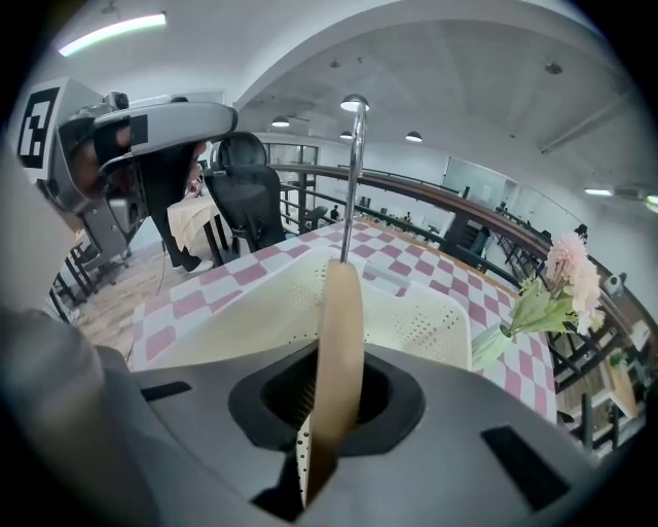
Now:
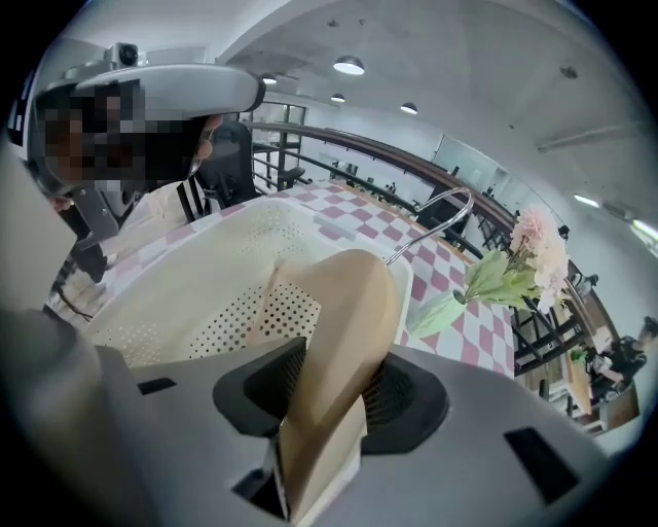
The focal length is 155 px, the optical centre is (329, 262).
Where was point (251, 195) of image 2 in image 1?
[280, 235]
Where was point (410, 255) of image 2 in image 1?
[445, 289]
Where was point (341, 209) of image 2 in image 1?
[371, 247]
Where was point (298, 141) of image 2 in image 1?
[313, 179]
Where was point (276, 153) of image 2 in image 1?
[294, 192]
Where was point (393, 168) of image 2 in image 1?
[405, 197]
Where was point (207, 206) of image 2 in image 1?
[234, 244]
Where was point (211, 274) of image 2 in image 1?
[261, 327]
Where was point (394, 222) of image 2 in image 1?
[423, 256]
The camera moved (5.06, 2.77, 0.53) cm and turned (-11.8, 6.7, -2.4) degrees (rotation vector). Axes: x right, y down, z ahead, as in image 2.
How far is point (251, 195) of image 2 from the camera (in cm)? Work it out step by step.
In image 1: (280, 235)
Lens distortion: too large to triangulate
Depth ≈ 66.6 cm
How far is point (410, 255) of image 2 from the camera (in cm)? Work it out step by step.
In image 1: (445, 289)
Lens distortion: too large to triangulate
Depth ≈ 45.5 cm
